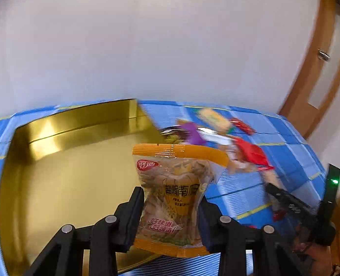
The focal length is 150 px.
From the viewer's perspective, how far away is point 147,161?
0.106 meters

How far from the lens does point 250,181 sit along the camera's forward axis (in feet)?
0.854

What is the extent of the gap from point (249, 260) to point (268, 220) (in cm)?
9.0

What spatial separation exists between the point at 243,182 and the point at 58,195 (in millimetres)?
320

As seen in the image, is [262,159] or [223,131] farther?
[223,131]

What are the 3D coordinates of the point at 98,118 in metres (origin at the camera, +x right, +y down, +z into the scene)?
(-0.145, -0.042, 0.281)

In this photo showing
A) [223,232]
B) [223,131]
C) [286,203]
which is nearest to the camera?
[223,232]

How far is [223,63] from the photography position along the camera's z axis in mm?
409

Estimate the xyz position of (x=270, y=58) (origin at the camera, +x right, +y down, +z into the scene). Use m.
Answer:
(0.383, -0.312, 0.420)

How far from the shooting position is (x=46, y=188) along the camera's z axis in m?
0.163

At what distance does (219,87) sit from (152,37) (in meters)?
0.275

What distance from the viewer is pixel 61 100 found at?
1.107 ft

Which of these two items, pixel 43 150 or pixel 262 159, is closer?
pixel 43 150

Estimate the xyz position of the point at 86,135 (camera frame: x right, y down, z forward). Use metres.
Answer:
(-0.159, -0.006, 0.258)

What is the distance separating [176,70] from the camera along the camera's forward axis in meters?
0.394

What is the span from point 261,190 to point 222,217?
0.240m

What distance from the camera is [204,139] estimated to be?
29.4 cm

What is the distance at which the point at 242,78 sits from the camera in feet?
1.524

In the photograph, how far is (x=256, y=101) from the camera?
1.839 ft

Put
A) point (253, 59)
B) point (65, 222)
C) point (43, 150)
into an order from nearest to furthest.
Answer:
1. point (65, 222)
2. point (43, 150)
3. point (253, 59)

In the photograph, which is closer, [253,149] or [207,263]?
[207,263]

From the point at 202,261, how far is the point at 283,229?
0.185m

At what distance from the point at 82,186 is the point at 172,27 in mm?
393
